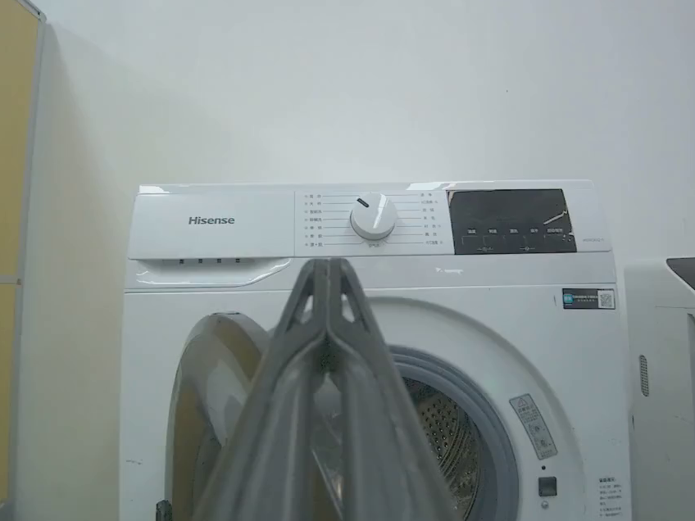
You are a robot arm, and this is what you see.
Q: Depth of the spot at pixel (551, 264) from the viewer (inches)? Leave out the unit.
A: 19.5
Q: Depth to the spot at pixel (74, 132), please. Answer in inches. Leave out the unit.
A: 38.2
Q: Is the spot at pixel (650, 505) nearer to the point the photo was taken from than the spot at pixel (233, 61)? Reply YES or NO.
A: YES
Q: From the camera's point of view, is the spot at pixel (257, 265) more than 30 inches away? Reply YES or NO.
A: NO
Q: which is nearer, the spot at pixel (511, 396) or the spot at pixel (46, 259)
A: spot at pixel (511, 396)
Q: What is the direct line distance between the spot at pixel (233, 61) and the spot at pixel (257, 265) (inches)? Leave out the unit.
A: 28.6
